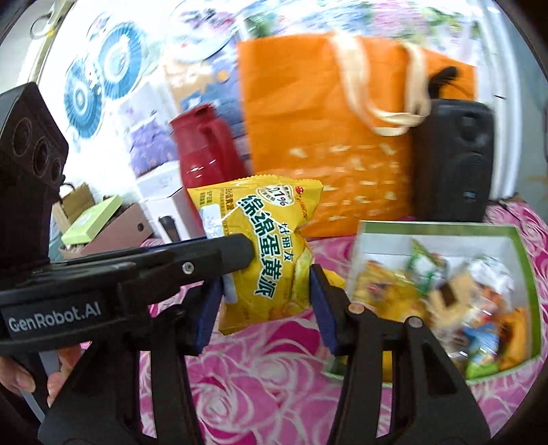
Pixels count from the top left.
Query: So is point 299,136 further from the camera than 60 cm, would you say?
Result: No
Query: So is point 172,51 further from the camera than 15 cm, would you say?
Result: Yes
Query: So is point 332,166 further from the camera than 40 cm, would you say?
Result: No
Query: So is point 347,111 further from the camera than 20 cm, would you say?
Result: Yes
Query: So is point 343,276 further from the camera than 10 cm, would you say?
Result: Yes
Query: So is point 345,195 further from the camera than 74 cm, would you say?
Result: No
